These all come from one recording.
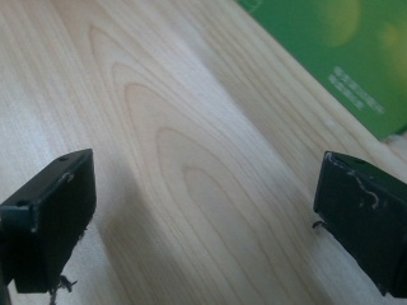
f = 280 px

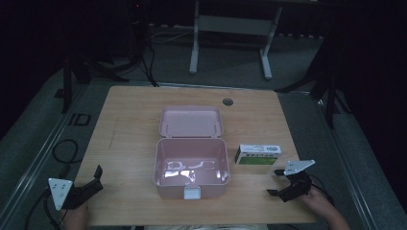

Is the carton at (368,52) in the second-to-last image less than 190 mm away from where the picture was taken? yes
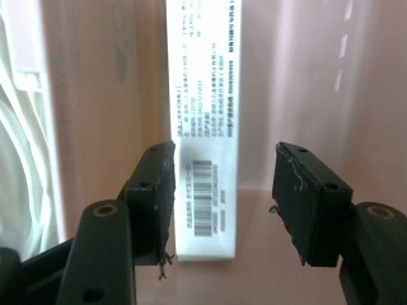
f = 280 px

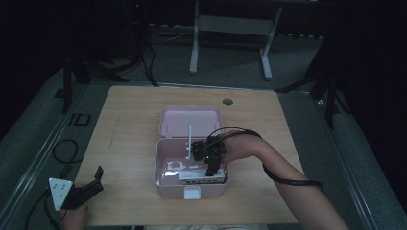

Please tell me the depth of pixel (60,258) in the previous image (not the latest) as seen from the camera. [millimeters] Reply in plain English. The camera's distance to pixel (60,258) in the previous image (not the latest) comes out to 65 mm.
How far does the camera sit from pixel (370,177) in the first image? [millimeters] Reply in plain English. From where the picture was taken, pixel (370,177) in the first image is about 74 mm away.
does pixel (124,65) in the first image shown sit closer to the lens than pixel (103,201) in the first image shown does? no
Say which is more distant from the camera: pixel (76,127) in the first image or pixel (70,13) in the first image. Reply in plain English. Between pixel (76,127) in the first image and pixel (70,13) in the first image, the greater distance from the camera belongs to pixel (70,13) in the first image.
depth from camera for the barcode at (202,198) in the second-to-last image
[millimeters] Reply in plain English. Relative to the camera, the barcode at (202,198) in the second-to-last image sits at a depth of 123 mm.
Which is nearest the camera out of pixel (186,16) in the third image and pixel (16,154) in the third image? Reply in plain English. Of the two, pixel (186,16) in the third image and pixel (16,154) in the third image, the one nearest the camera is pixel (186,16) in the third image.
